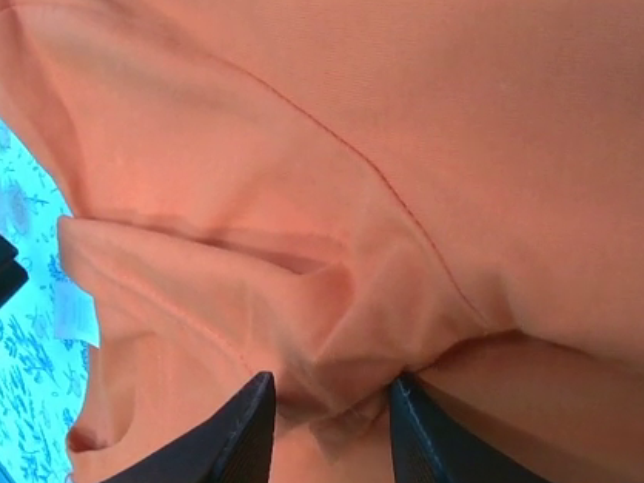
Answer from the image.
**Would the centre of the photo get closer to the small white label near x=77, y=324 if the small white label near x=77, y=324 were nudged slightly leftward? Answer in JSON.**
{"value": "no"}

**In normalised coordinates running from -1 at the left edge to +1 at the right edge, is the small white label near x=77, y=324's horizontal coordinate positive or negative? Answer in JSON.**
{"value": "negative"}

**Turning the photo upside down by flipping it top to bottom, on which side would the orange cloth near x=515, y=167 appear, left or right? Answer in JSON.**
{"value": "right"}

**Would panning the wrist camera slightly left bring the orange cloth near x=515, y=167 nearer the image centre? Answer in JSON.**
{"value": "no"}

